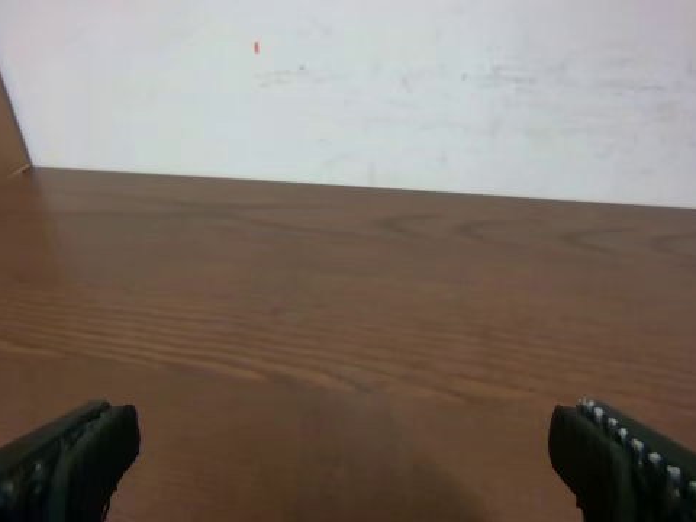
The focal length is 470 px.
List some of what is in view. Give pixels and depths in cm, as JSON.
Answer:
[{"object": "white wall", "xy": [461, 87], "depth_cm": 54.4}]

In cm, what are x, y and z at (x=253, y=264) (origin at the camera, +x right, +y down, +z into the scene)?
(-9.2, 0.3, 45.8)

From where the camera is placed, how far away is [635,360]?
35.0 centimetres

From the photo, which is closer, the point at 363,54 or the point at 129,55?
the point at 363,54

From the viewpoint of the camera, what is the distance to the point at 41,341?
1.185 feet

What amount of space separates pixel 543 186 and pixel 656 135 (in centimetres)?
13.2

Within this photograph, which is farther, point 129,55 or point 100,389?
point 129,55

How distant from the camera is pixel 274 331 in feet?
1.227

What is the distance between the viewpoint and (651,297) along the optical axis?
0.418m

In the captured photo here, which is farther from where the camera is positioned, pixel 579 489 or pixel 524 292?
pixel 524 292

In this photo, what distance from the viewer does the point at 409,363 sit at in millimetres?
346

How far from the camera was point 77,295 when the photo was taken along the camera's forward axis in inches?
16.18

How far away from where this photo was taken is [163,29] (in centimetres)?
55.7

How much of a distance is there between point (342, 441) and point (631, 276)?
1.087 ft

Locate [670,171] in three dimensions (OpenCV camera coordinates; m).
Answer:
(0.385, -0.107, 0.559)

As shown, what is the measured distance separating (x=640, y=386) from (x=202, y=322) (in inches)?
13.00

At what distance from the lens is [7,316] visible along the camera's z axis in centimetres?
38.5

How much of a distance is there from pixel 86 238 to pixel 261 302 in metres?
0.231
